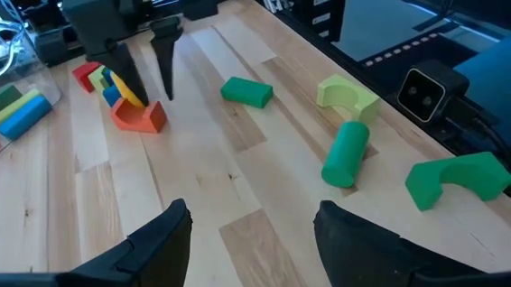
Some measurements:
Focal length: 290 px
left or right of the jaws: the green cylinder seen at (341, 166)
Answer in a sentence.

With the gripper as reference, the green cylinder seen at (341, 166) sits to the right.

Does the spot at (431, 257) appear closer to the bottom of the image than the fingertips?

Yes.

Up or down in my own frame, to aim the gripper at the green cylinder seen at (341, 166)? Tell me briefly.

Move down.

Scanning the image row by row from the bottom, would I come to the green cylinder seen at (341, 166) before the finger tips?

No.

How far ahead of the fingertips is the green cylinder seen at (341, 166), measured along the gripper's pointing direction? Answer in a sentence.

Only counting the approach direction, the green cylinder seen at (341, 166) is forward of the fingertip plane by 14.5 centimeters.

